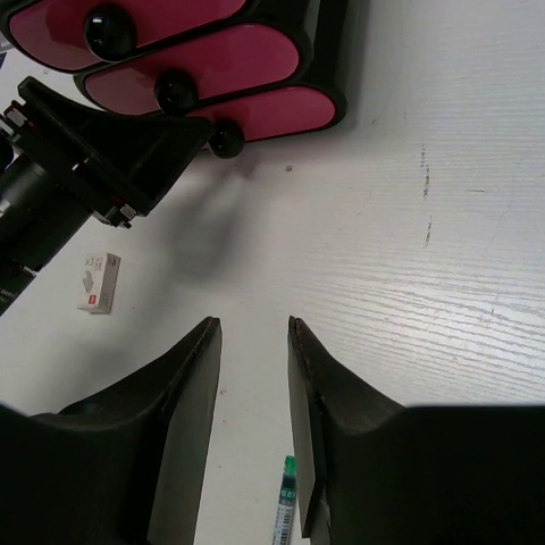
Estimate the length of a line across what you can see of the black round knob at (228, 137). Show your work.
Actual span ≈ 3.0 cm
Edge pixels: (221, 158), (234, 121)
Span in pixels = √((234 - 221)² + (158 - 121)²) = 39 px
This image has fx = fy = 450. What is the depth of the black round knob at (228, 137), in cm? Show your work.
Distance from the camera = focal length × actual span / span in pixels = 450 × 3.0 / 39 = 34.6 cm
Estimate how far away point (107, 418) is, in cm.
6.8
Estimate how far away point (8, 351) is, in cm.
48.7
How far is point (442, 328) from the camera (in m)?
0.268
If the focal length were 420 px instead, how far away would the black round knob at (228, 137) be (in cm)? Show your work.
Distance from the camera = focal length × actual span / span in pixels = 420 × 3.0 / 39 = 32.3 cm
